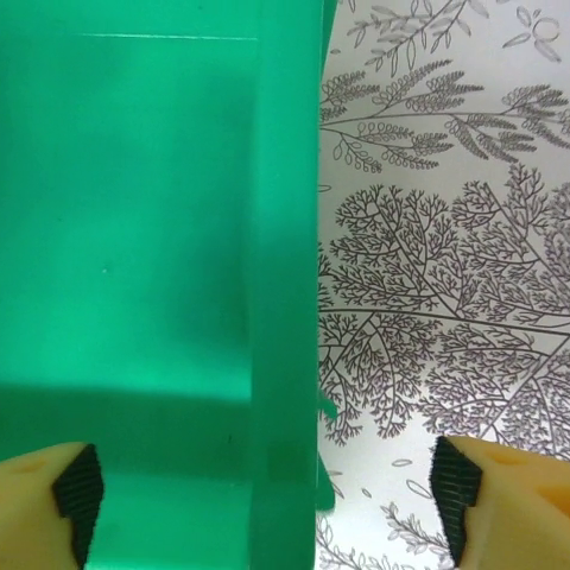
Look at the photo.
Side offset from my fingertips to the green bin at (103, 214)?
Left by 5.2 centimetres.
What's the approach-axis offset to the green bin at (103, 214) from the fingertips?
Around 7.7 centimetres.
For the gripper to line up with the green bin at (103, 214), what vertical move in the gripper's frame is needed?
Up by 2.9 centimetres.
